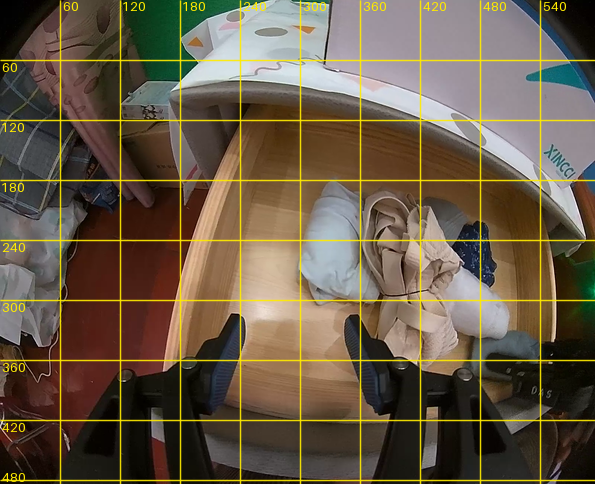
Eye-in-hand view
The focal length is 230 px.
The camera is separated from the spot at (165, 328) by 0.494 meters.
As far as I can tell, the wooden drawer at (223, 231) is 0.171 meters from the camera.
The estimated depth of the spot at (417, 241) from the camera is 0.138 meters.
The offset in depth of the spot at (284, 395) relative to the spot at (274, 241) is -0.105 meters.
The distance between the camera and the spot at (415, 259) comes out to 0.130 meters.
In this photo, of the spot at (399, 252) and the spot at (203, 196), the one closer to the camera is the spot at (399, 252).
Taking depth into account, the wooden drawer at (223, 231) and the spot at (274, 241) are 0.068 meters apart.
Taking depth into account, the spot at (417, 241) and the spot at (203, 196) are 0.602 meters apart.
